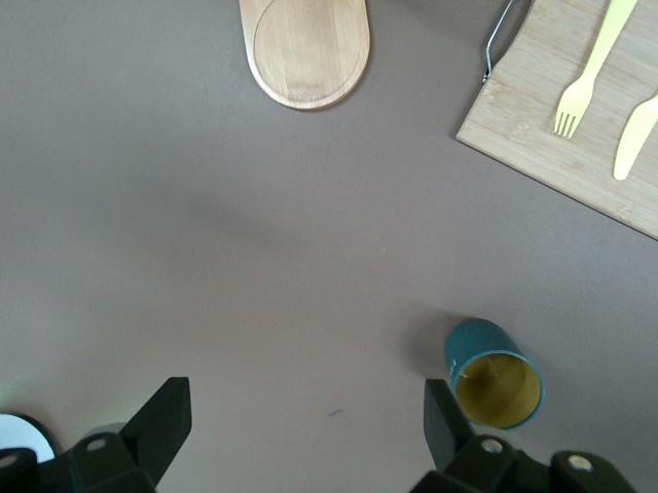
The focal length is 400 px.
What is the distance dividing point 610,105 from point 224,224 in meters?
0.433

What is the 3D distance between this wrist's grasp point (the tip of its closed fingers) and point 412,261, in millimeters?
317

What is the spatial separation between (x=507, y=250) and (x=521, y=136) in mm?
122

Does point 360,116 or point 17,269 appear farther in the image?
point 17,269

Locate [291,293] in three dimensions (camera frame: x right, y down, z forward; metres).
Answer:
(-0.050, 0.052, 0.490)

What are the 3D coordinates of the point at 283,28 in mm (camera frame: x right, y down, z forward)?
(-54, -244, 434)

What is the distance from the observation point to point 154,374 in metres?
0.539

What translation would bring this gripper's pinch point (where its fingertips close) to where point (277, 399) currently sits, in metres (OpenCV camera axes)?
(-0.061, 0.130, 0.351)

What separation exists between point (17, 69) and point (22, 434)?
50.8 cm

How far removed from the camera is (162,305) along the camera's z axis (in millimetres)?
521

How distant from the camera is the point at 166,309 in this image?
0.521m

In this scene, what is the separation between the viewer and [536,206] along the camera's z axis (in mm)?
430

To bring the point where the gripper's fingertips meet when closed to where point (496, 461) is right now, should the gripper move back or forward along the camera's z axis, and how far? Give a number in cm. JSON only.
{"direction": "back", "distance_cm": 6.7}

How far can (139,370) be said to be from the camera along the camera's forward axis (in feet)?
1.777

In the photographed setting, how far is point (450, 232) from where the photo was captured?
0.448 m

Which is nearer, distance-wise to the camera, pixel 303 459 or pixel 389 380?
pixel 389 380

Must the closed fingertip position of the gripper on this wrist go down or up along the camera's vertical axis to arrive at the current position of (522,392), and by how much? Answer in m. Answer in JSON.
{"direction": "down", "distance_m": 0.080}

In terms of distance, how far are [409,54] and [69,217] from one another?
47.2 cm

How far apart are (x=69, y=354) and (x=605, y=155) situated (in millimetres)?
707

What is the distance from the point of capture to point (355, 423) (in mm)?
503

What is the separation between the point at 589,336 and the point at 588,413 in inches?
3.66

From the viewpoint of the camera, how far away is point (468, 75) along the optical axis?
42.1 centimetres

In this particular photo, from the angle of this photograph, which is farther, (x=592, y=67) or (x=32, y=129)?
(x=32, y=129)

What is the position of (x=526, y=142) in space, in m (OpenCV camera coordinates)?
(0.200, -0.112, 0.406)

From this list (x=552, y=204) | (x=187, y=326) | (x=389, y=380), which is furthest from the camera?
(x=187, y=326)

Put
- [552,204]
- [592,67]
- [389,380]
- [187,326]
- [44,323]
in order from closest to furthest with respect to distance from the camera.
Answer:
[592,67] < [552,204] < [389,380] < [187,326] < [44,323]

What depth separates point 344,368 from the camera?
494 mm
